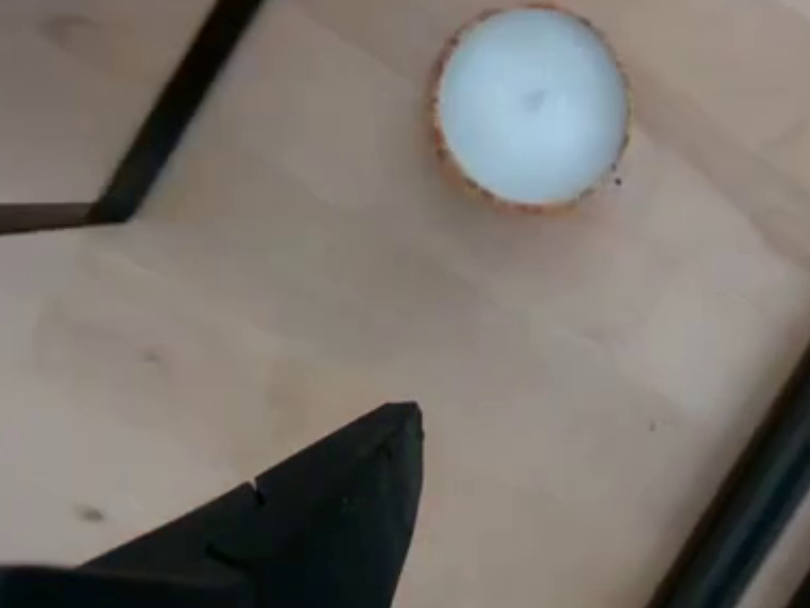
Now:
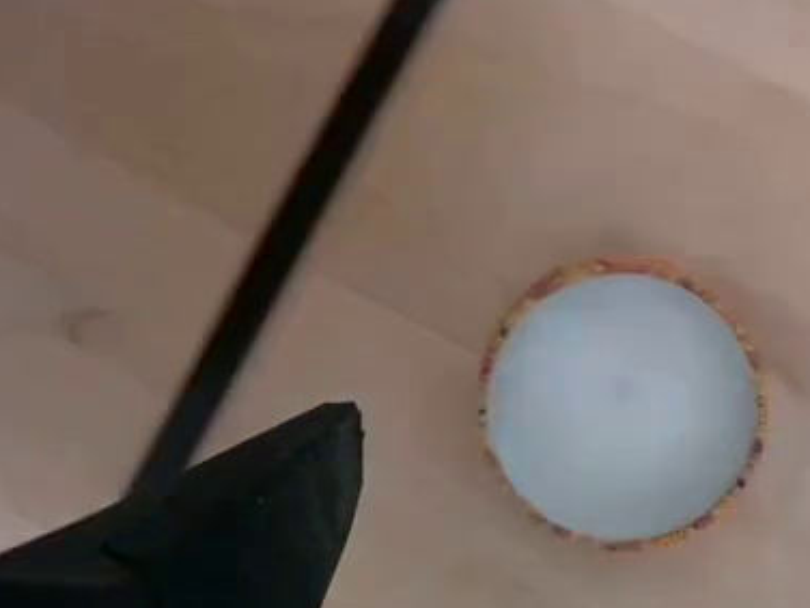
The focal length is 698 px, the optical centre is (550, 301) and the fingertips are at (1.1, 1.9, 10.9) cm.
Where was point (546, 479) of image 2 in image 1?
[475, 155]
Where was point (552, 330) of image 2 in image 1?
[491, 46]
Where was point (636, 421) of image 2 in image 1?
[544, 121]
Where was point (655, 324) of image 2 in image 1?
[563, 51]
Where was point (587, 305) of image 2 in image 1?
[518, 29]
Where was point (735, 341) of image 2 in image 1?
[615, 68]
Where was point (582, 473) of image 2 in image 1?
[504, 153]
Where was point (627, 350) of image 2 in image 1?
[543, 66]
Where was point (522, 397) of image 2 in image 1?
[464, 93]
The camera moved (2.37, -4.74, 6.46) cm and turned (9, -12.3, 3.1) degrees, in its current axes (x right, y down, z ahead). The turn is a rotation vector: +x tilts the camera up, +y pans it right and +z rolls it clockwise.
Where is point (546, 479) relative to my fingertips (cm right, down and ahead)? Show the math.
Match in image 1: (475, 155)
Lens distortion: small
Without the rotation = (475, 155) rotated by (-9, 12.3, -3.1) degrees = (621, 267)
Shift in y = 267 − 479 = -212 px
Pixels from centre = 267 − 301 = -34 px
Depth = (focal length × move down − pixels from centre × move ahead) ÷ shift = (698 × (-4.74) − (-34) × 6.46) ÷ (-212) = (-3308.52 − (-219.64)) ÷ (-212) = -3088.88 ÷ (-212) = 14.6 cm
Right of the camera = (x − centre x) × depth ÷ focal length = (546 − 550) × 14.6 ÷ 698 = -0.1 cm
Down from the camera = (y − centre y) × depth ÷ focal length = (479 − 301) × 14.6 ÷ 698 = 3.7 cm
From the fingertips = (right, down, depth) − fingertips = (-0.1, 3.7, 14.6) − (1.1, 1.9, 10.9) = (-1.2, 1.8, 3.7) cm
Would the fingertips close on that exact spot? no
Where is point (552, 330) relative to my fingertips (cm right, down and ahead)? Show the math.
Match in image 1: (491, 46)
Lens distortion: small
Without the rotation = (491, 46) rotated by (-9, 12.3, -3.1) degrees = (631, 164)
Shift in y = 164 − 330 = -166 px
Pixels from centre = 164 − 301 = -137 px
Depth = (focal length × move down − pixels from centre × move ahead) ÷ shift = (698 × (-4.74) − (-137) × 6.46) ÷ (-166) = (-3308.52 − (-885.02)) ÷ (-166) = -2423.5 ÷ (-166) = 14.6 cm
Right of the camera = (x − centre x) × depth ÷ focal length = (552 − 550) × 14.6 ÷ 698 = 0.0 cm
Down from the camera = (y − centre y) × depth ÷ focal length = (330 − 301) × 14.6 ÷ 698 = 0.6 cm
From the fingertips = (right, down, depth) − fingertips = (0.0, 0.6, 14.6) − (1.1, 1.9, 10.9) = (-1.1, -1.3, 3.7) cm
Would the fingertips close on that exact spot? no
